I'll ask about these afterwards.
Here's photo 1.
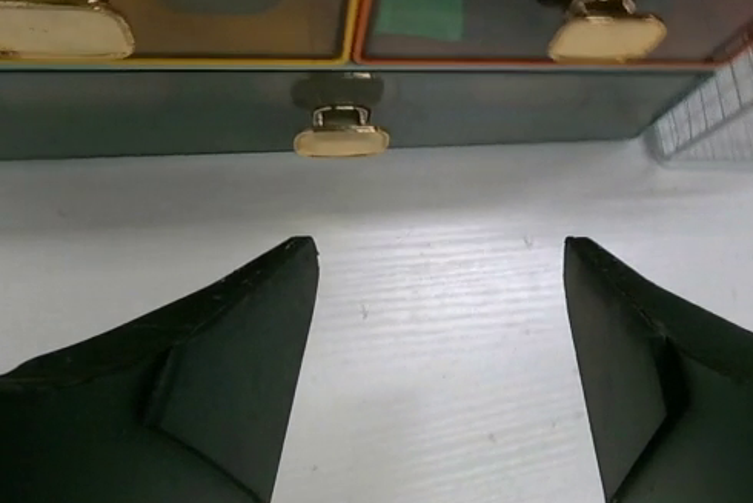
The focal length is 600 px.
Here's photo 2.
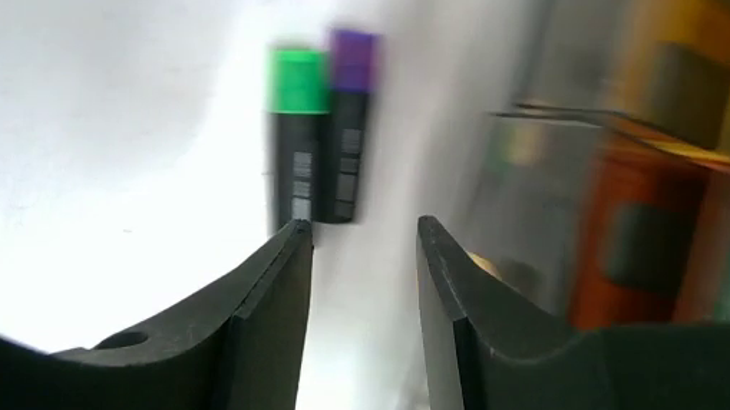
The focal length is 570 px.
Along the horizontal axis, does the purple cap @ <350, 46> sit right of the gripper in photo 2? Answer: No.
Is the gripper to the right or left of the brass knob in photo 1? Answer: Right.
